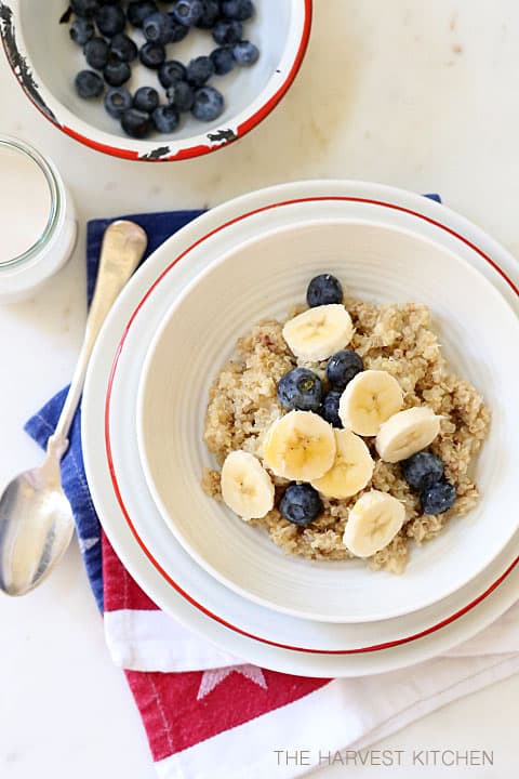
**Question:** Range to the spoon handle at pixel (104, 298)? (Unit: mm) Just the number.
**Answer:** 633

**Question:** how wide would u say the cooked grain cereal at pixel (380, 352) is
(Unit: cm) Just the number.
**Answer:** 12.2

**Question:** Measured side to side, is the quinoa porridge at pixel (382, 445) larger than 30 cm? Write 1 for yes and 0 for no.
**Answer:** 0

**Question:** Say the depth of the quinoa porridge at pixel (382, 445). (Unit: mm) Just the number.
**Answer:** 579

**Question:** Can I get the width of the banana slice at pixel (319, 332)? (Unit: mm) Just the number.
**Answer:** 29

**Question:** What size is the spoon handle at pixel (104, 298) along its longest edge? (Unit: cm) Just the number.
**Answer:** 11.7

